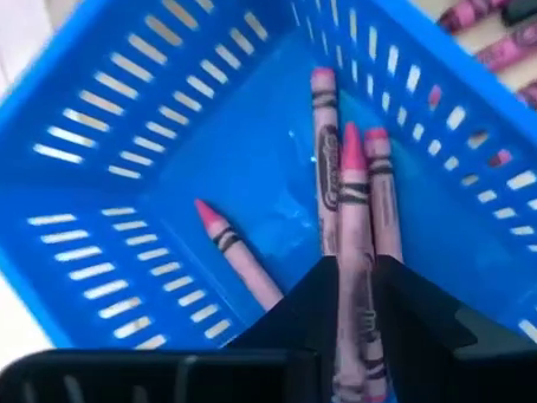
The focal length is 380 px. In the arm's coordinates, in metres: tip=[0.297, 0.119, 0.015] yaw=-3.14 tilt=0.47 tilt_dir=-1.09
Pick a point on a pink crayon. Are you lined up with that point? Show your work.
Pink crayon: at (354, 213)
Going straight down, the gripper lands at: (363, 268)
Gap right in the picture ≈ -0.003 m
Gap up in the picture ≈ 0.016 m
Picture right, in the arm's axes = (cos(yaw), sin(yaw)) = (cos(-3.14), sin(-3.14)) = (-1.000, -0.002)
Picture up, in the arm's axes = (-sin(yaw), cos(yaw)) = (0.002, -1.000)
Move = gap right × picture right + gap up × picture up = -0.003 × (-1.000, -0.002) + 0.016 × (0.002, -1.000) = (0.003, -0.016) m
New position = tip + move = (0.297, 0.119) + (0.003, -0.016) = (0.300, 0.103) m
Length of the move = √(0.003² + (-0.016)²) = 0.016 m
Lined up (within 0.02 m)? 0.016 < 0.02, so yes
